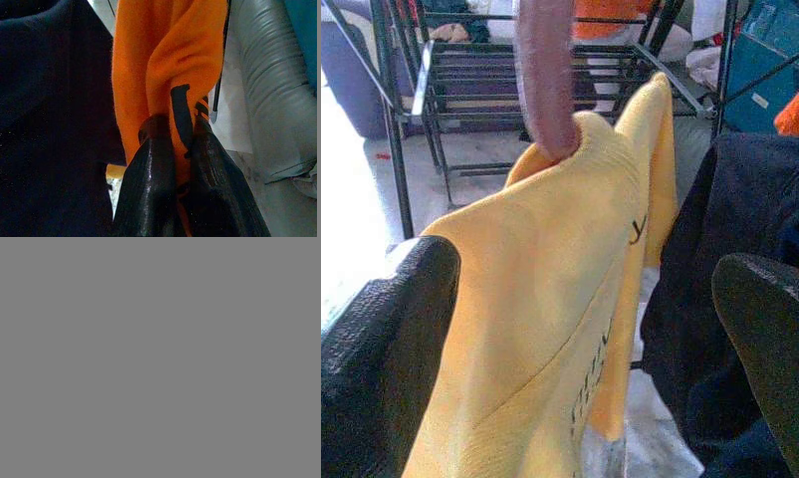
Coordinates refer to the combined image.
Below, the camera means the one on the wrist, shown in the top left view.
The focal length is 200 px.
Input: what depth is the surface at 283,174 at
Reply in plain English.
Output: It's roughly 38.7 centimeters from the lens.
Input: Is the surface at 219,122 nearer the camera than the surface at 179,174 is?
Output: no
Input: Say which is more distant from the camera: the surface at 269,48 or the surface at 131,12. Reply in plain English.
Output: I'd go with the surface at 269,48.
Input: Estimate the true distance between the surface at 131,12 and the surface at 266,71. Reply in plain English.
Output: approx 44.7 centimeters
